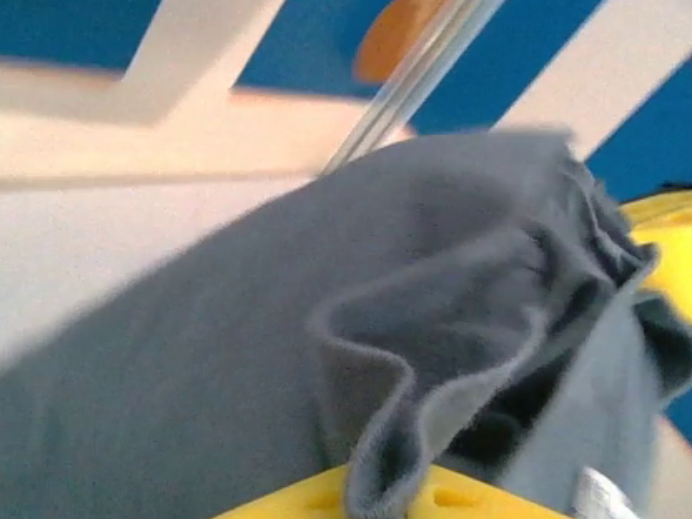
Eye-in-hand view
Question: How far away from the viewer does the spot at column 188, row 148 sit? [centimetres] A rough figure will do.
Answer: 69 centimetres.

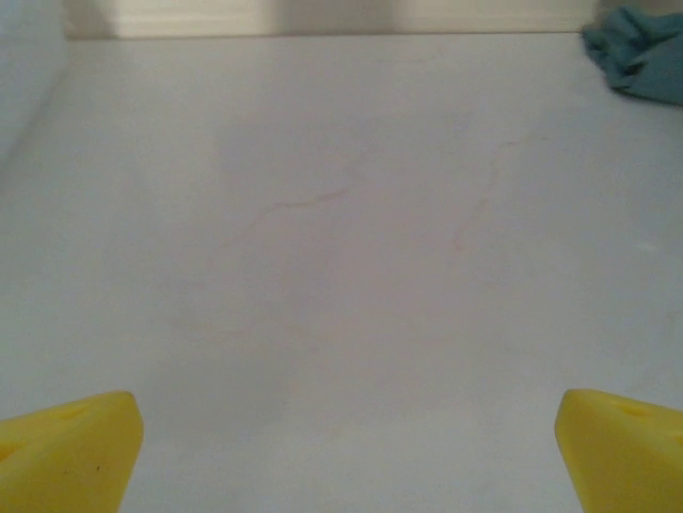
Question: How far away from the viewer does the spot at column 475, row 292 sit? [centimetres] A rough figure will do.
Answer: 31 centimetres.

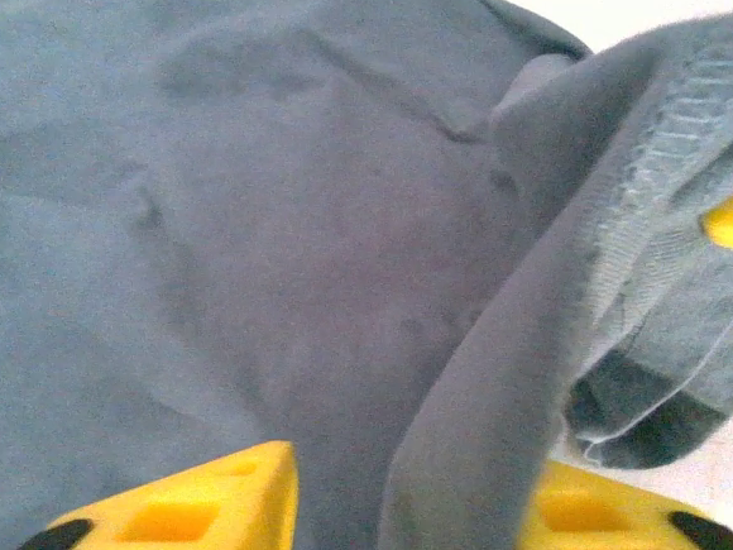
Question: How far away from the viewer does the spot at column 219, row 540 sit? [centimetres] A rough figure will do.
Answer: 6 centimetres.

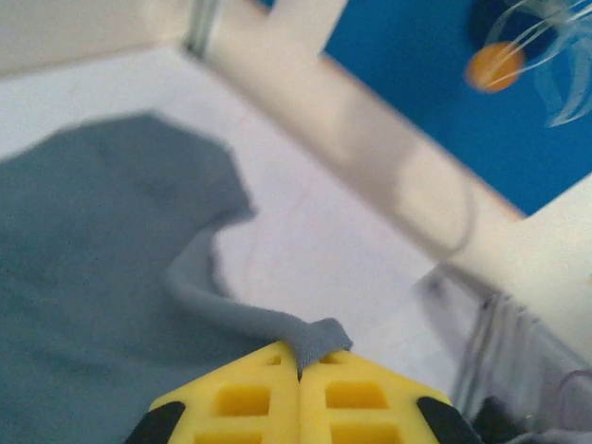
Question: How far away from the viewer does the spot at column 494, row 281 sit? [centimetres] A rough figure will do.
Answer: 64 centimetres.

